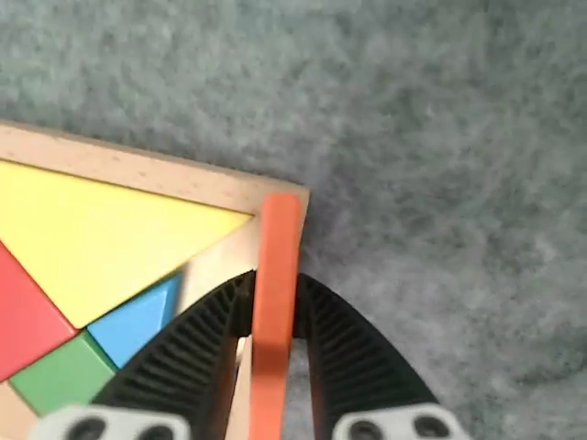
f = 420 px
Relative to the camera, the spot at pixel [90, 315] sits at a depth of 13.6cm.
The picture puts the spot at pixel [243, 181] at a depth of 12.1cm.
The segment joining the spot at pixel [363, 269] and the spot at pixel [176, 257] has a length of 6.0cm.
Checking the spot at pixel [319, 311] against the spot at pixel [363, 269], the one with less depth is the spot at pixel [319, 311].
The spot at pixel [498, 34] and the spot at pixel [319, 311] are 8.8cm apart.
